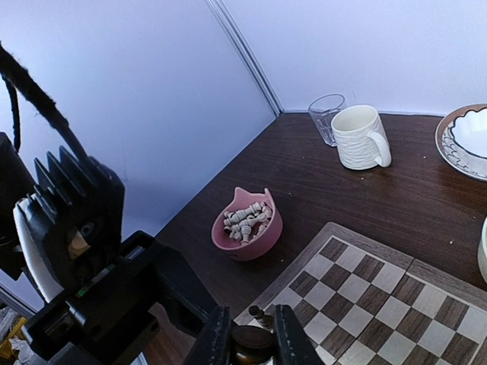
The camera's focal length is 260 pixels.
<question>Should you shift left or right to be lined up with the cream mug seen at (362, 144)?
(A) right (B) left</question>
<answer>(A) right</answer>
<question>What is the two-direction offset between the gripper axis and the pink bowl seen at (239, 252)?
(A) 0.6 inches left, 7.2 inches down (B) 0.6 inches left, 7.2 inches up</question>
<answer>(A) 0.6 inches left, 7.2 inches down</answer>
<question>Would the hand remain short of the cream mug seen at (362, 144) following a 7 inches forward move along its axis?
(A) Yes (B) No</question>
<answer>(A) Yes</answer>
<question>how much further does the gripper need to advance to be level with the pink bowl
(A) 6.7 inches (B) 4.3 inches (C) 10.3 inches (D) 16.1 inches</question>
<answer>(C) 10.3 inches</answer>
